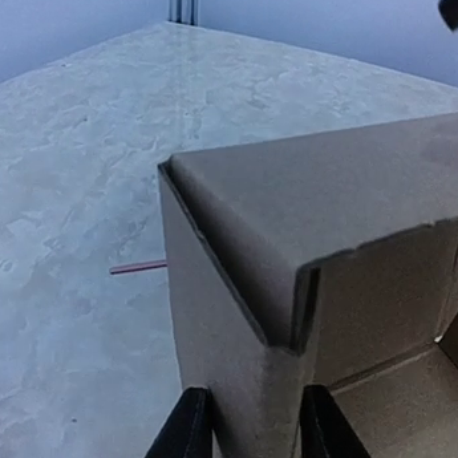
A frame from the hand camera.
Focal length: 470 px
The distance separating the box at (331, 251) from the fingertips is 5.3 cm.
